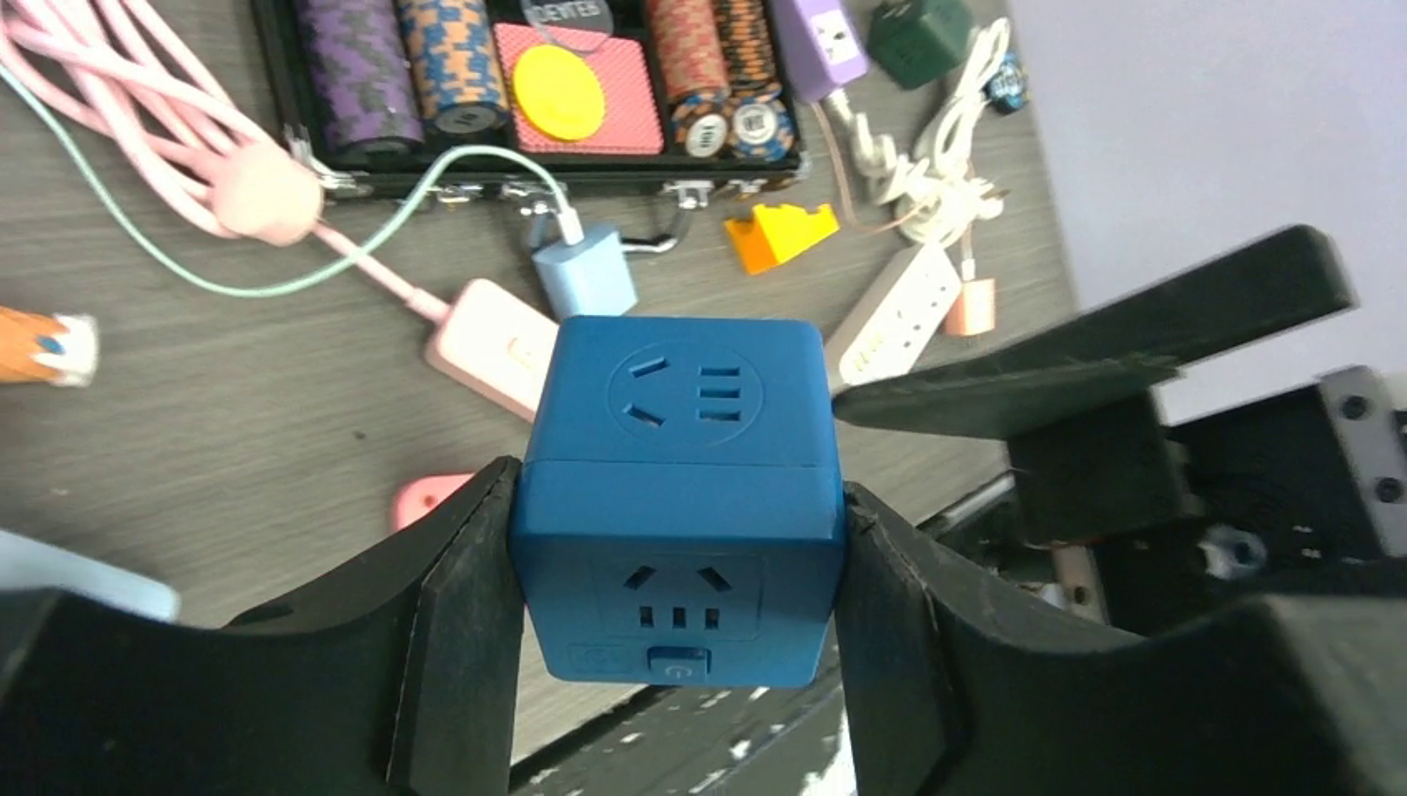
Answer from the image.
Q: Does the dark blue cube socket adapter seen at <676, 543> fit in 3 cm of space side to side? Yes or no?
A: No
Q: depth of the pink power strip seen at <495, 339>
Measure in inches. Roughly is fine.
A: 13 in
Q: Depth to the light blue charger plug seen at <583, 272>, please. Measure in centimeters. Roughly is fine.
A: 35 cm
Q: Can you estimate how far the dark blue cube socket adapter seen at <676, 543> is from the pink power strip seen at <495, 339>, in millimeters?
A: 237 mm
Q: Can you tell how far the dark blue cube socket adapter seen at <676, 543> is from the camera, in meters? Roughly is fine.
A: 0.12 m
